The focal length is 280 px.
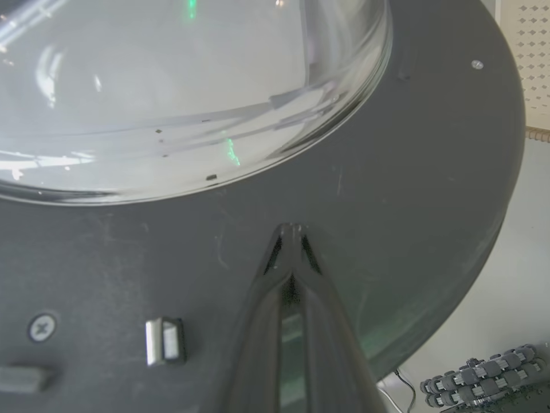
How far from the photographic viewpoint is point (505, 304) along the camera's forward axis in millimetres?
464

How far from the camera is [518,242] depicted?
0.439 meters

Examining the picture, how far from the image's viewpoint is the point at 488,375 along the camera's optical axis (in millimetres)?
432

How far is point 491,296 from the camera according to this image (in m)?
0.487

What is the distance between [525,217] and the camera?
425 mm

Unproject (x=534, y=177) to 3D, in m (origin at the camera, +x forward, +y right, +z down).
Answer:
(0.409, 0.398, -0.044)

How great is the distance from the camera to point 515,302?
0.446 m

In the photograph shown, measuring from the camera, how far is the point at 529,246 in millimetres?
421

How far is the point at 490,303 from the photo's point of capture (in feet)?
1.616

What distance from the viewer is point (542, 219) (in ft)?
1.310
